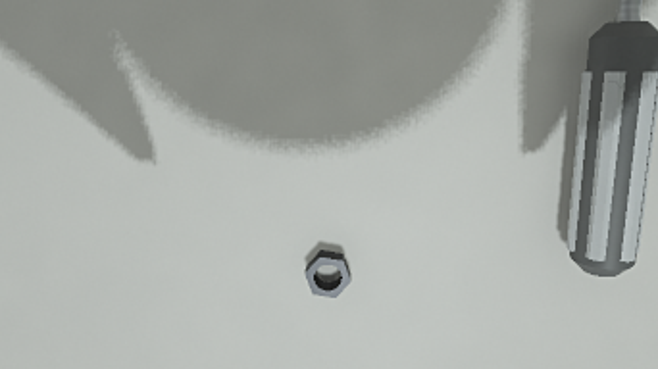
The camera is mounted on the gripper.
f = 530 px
Could you estimate how far the nut at pixel (328, 287) is from the camera (inches)? Roughly is fine. Answer in JSON. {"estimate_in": 5}
At what distance from the camera does the point at (506, 87) appear (inches)? Roughly is fine. Answer in JSON. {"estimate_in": 5}
How far is the screwdriver at pixel (618, 102) to the point at (501, 285) (inches)? Roughly is fine. Answer in JSON. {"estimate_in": 2}
I'd like the distance from the camera to the screwdriver at pixel (618, 102). Give it in inches. Roughly is fine. Answer in JSON. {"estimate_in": 4}
Is the gap between the camera and the point at (430, 95) smaller than 10 in? Answer in JSON. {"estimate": true}
